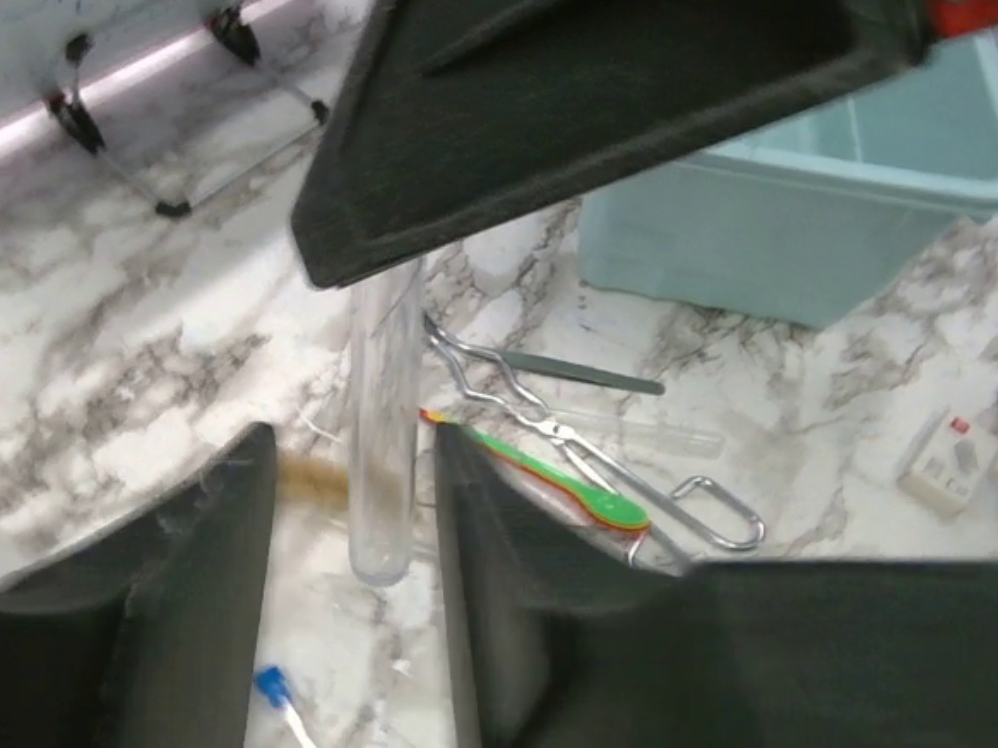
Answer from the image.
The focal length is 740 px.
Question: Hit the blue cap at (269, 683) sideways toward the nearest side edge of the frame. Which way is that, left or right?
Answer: left

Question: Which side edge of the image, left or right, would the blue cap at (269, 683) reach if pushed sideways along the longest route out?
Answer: right

